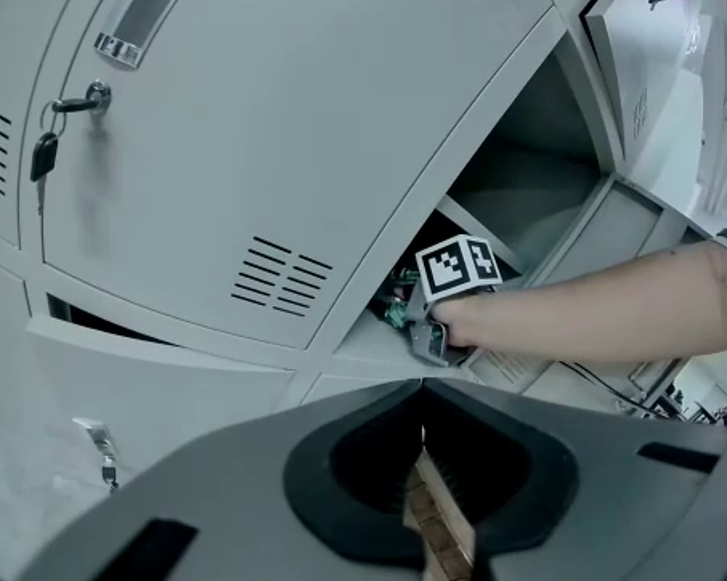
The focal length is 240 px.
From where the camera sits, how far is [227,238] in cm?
16.1

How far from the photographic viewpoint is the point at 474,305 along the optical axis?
0.263 meters

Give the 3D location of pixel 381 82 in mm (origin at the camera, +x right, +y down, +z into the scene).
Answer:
(6, -132, 123)

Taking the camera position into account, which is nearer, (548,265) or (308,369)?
(308,369)

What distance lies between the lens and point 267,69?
0.346ft

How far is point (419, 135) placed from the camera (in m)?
0.150

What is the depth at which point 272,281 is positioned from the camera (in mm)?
191

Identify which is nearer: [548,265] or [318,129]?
[318,129]

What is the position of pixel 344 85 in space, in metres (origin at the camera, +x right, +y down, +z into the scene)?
(-0.017, -0.124, 0.121)

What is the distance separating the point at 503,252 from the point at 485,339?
14.8 cm

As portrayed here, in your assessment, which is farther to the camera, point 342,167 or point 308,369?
point 308,369

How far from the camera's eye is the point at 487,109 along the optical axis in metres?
0.145

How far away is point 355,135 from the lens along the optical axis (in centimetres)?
14.2

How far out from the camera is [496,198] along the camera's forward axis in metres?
0.462

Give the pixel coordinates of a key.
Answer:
(47, 151)

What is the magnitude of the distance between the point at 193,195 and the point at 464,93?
0.657 feet

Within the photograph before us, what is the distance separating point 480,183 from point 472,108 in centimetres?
44.1

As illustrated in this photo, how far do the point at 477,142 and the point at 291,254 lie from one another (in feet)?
0.570
